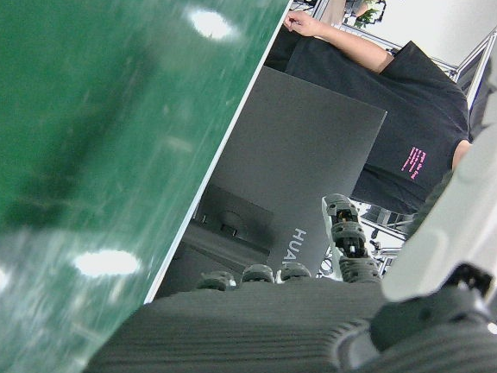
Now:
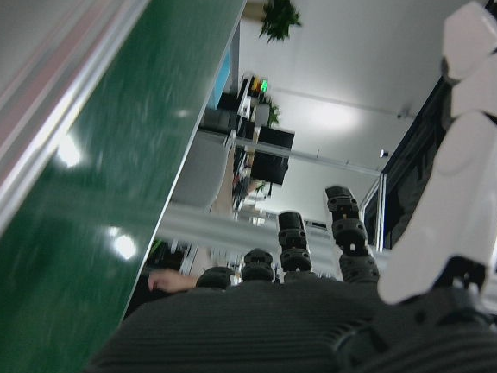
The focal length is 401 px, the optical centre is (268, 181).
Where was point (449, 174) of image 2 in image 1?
on the gripper
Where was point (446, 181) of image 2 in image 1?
on the gripper
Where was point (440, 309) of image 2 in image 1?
on the gripper
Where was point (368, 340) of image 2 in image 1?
on the gripper
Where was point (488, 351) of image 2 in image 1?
on the gripper
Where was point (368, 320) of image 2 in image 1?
on the gripper
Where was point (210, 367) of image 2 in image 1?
on the gripper
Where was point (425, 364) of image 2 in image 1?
on the gripper
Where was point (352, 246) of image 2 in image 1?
on the gripper
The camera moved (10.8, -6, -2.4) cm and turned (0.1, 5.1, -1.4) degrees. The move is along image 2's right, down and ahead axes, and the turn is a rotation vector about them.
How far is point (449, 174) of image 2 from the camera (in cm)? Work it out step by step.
Match in image 1: it moves with the camera, so can't triangulate
Depth ≈ 7.9 cm
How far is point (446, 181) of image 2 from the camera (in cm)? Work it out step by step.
Match in image 1: it moves with the camera, so can't triangulate
Depth ≈ 7.9 cm
